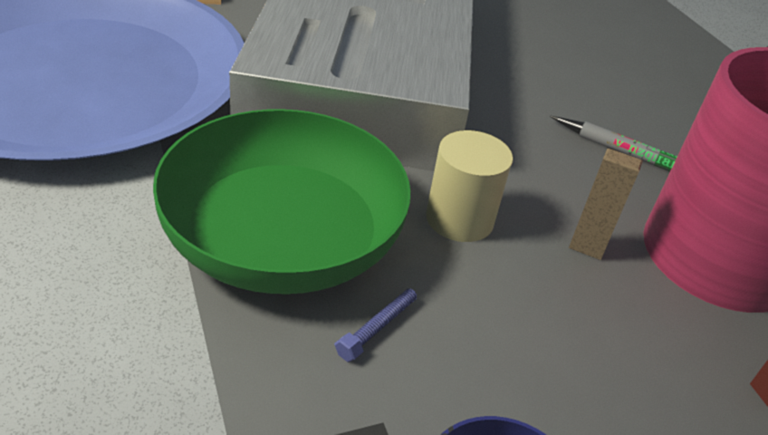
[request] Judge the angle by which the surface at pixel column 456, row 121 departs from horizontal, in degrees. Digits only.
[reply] 90
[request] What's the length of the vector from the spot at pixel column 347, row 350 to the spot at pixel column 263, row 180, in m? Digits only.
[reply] 0.11
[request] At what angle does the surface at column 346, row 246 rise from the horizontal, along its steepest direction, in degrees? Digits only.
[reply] 0
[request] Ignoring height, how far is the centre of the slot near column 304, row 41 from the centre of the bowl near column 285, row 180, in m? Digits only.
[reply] 0.10
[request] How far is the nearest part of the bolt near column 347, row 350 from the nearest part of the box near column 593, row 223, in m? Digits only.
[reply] 0.09
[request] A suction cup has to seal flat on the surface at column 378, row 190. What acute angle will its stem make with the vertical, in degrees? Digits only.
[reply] 47
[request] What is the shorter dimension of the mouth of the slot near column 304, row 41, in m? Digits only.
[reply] 0.01
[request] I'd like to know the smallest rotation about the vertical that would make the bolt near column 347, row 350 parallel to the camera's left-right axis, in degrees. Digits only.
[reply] 50
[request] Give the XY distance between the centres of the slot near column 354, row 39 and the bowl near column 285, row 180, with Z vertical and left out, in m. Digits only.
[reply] 0.12
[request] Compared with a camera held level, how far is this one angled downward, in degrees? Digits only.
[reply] 41
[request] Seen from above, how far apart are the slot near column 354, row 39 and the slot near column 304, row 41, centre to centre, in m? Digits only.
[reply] 0.03
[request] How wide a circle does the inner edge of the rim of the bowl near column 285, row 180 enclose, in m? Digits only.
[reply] 0.11
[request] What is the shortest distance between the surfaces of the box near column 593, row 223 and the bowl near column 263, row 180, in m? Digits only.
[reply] 0.08
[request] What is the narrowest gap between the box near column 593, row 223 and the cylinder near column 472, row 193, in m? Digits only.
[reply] 0.04
